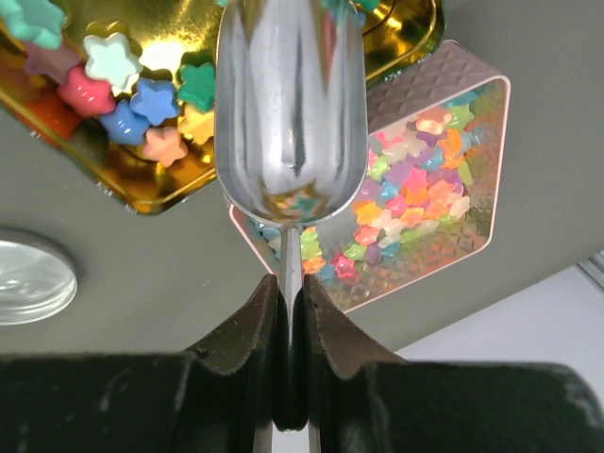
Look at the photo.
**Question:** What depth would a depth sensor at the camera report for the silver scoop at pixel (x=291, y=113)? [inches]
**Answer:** 4.3 inches

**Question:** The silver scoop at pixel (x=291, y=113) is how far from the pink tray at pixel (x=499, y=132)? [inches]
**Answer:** 6.9 inches

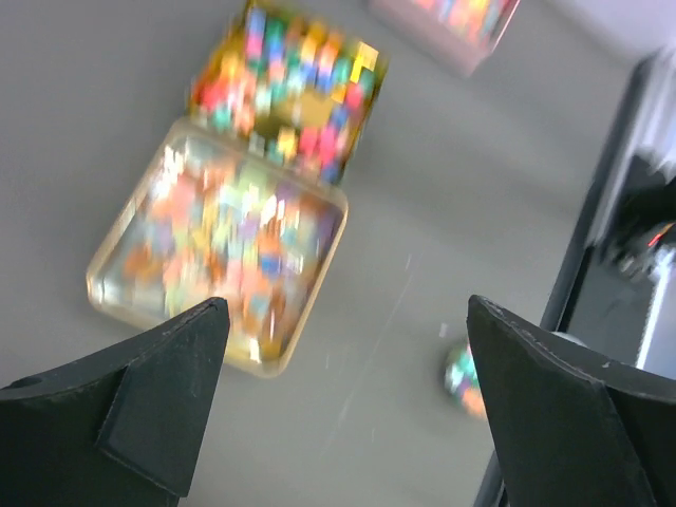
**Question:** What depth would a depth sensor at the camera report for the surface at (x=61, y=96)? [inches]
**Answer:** 16.1 inches

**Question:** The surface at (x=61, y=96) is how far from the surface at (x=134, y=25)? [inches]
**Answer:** 4.4 inches

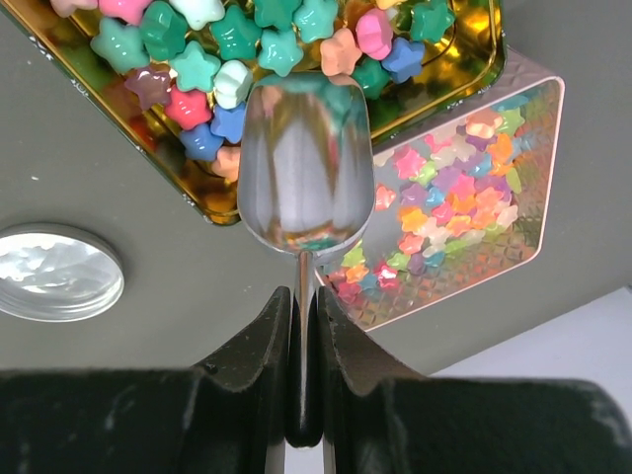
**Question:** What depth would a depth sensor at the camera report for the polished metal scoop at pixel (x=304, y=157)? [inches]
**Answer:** 5.0 inches

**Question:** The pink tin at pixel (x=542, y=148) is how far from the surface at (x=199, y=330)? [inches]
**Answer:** 12.2 inches

